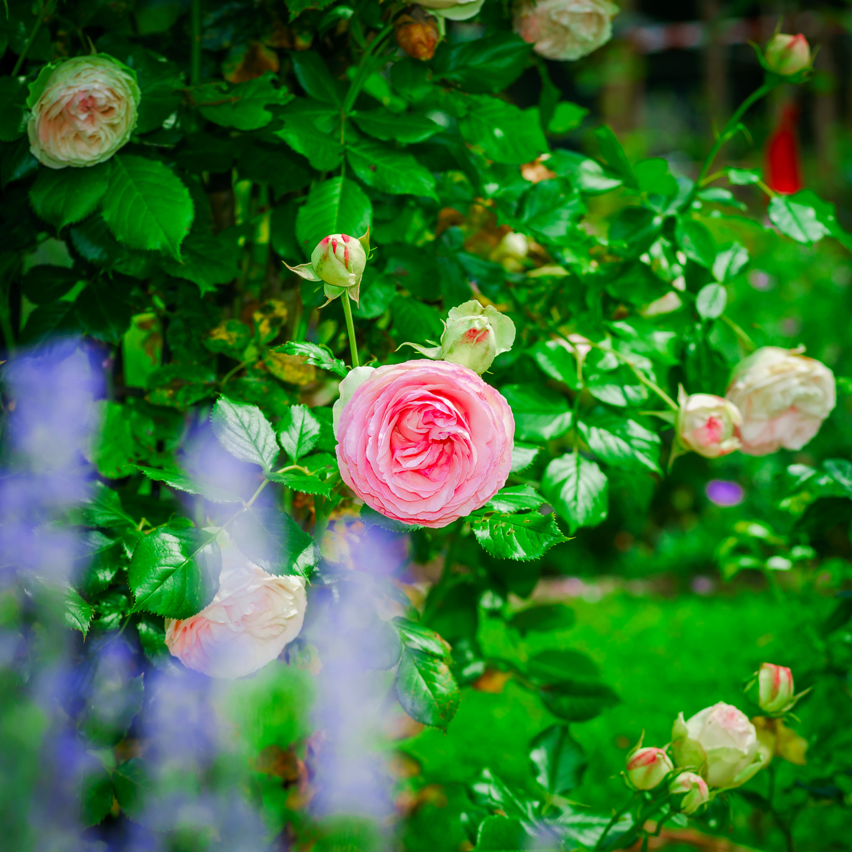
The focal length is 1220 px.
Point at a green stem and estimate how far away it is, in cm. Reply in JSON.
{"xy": [726, 138], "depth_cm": 82.4}
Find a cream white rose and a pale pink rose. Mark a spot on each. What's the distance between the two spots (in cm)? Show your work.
Cream white rose: at (240, 621), depth: about 65.6 cm
Pale pink rose: at (422, 440), depth: about 57.6 cm
Offset in the image plane: about 13.8 cm
Depth offset = 65.6 - 57.6 = 8.0 cm
Total distance = sqrt(offset in the image plane^2 + depth offset^2) = sqrt(13.8^2 + 8.0^2) = 16.0 cm
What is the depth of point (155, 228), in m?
0.683
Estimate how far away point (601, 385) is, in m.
0.755
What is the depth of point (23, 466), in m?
0.711
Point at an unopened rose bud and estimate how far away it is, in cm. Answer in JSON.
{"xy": [472, 336], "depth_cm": 58.5}
